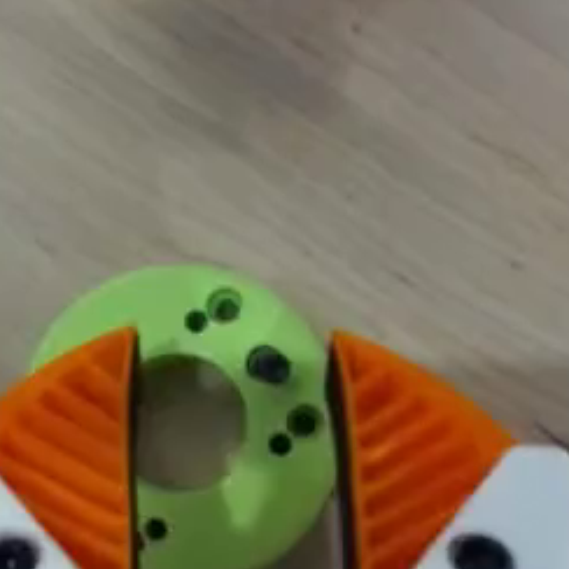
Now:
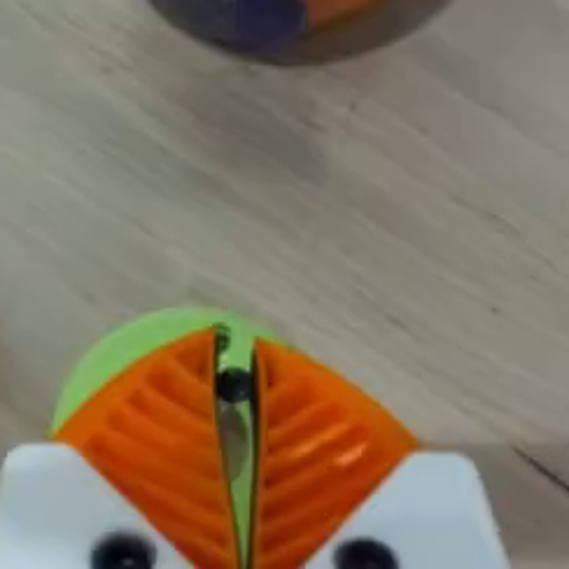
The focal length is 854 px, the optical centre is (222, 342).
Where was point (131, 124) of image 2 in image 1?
[98, 48]
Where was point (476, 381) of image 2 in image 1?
[495, 347]
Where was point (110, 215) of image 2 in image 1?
[74, 154]
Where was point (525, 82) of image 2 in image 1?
[555, 1]
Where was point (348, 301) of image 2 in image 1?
[349, 255]
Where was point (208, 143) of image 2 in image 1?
[187, 70]
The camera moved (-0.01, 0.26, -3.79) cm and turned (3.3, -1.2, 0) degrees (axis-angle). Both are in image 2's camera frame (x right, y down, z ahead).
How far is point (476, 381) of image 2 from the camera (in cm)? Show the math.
Same point in image 1: (495, 347)
Lens distortion: small
With the camera's turn undone = (495, 347) rotated by (-3.3, 1.2, 0) degrees = (515, 396)
Parallax in x = 515 - 476 = 39 px
Pixels from centre = 515 - 222 = 293 px
Depth = (focal length * move right - pixels from centre * move ahead) / parallax = (854 * (-0.01) - 293 * (-3.79)) / 39 = (-8.54 - (-1110.47)) / 39 = 1101.93 / 39 = 28.3 cm
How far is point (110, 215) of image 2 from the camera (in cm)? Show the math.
Same point in image 1: (74, 154)
Lens distortion: small
With the camera's turn undone = (74, 154) rotated by (-3.3, 1.2, 0) degrees = (94, 206)
Parallax in x = 94 - 110 = -16 px
Pixels from centre = 94 - 222 = -128 px
Depth = (focal length * move right - pixels from centre * move ahead) / parallax = (854 * (-0.01) - (-128) * (-3.79)) / (-16) = (-8.54 - 485.12) / (-16) = -493.66 / (-16) = 30.9 cm
